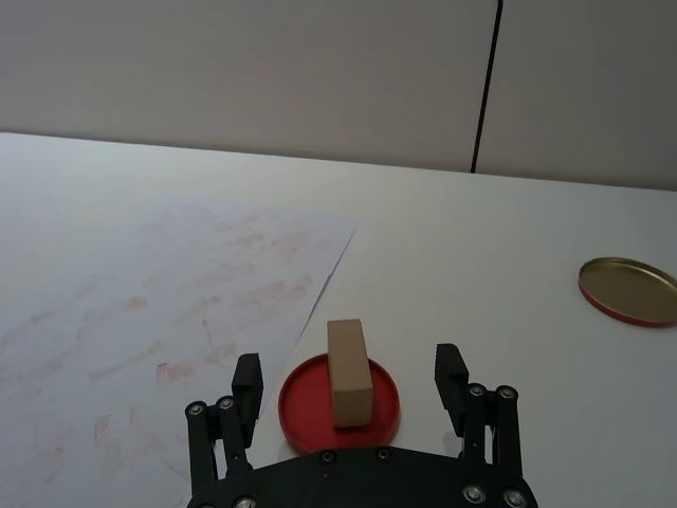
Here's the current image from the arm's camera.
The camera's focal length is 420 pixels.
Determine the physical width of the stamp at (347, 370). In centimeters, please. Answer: 2.0
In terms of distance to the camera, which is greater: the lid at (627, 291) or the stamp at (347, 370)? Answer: lid
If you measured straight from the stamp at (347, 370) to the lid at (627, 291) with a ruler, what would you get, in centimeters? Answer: 21.4
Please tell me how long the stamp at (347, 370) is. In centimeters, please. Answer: 5.4
